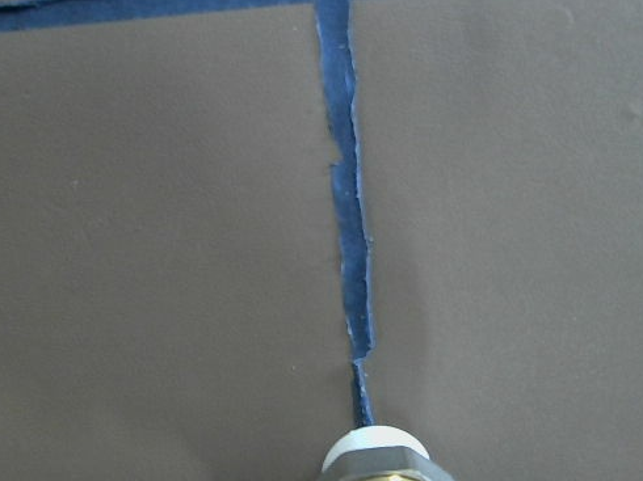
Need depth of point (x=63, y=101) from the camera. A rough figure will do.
I'd say 168 millimetres.
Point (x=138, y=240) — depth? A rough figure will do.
173 millimetres or so.
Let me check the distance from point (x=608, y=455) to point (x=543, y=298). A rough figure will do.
Around 55 millimetres, point to point.
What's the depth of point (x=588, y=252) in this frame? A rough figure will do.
That's 173 millimetres.
